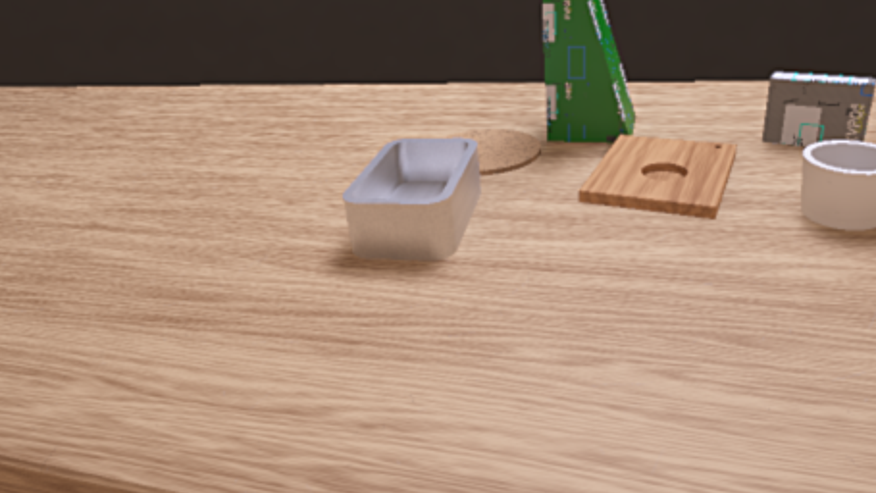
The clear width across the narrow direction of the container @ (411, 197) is 5.1 cm.
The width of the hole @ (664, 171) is 2.9 cm.
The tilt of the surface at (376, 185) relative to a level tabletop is 89 degrees.
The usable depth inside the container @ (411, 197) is 2.9 cm.
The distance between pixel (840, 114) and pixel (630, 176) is 15.0 cm.
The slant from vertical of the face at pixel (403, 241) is 0 degrees.
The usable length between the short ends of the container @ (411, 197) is 8.7 cm.
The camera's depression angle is 29 degrees.
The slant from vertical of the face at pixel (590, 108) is 0 degrees.
